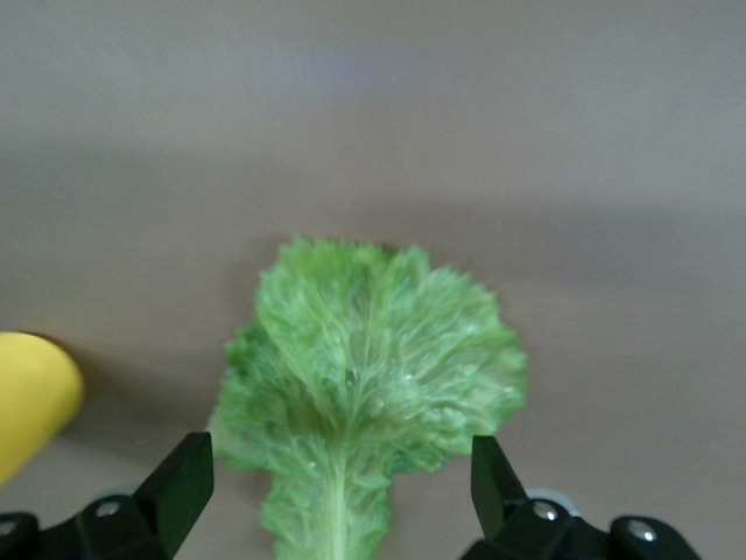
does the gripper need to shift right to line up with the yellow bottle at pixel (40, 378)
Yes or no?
no
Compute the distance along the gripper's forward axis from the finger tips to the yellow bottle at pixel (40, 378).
12 mm
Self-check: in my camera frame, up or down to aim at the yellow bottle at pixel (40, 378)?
up
